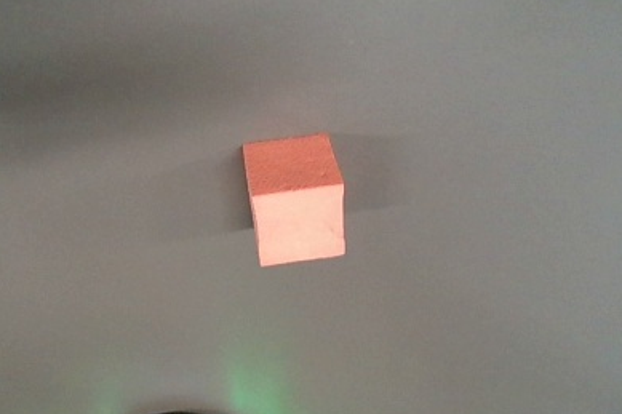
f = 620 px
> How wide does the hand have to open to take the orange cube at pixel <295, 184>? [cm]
approximately 6.0 centimeters
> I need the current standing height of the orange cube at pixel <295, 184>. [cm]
approximately 5.7 centimeters
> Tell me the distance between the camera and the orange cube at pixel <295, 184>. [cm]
approximately 39.6 centimeters
